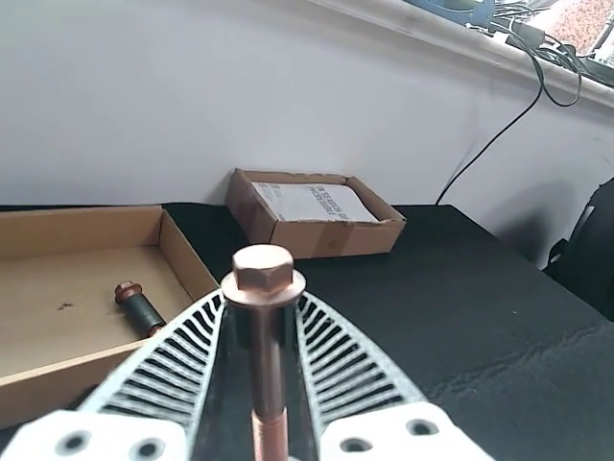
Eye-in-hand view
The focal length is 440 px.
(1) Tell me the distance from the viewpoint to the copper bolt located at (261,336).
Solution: 11.5 cm
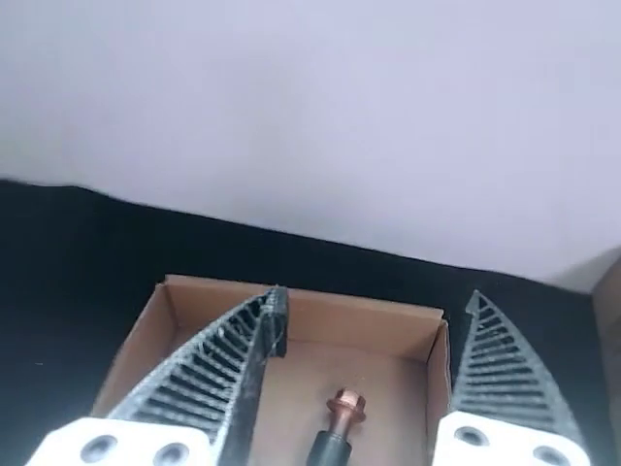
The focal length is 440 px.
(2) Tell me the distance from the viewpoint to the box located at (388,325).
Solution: 23.9 cm
